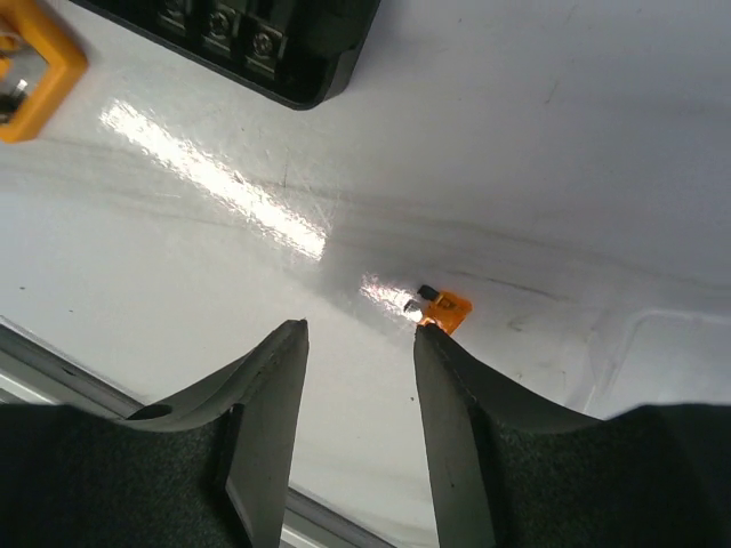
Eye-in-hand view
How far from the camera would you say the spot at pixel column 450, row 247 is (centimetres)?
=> I'd estimate 15.1 cm.
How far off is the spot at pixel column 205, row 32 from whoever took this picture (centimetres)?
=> Close to 11.4 cm.
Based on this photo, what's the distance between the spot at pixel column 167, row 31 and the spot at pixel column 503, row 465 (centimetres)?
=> Roughly 12.1 cm in a straight line.
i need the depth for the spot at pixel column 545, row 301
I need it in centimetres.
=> That's 15.5 cm.
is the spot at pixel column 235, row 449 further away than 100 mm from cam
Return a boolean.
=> false
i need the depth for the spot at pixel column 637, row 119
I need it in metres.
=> 0.127 m from the camera.
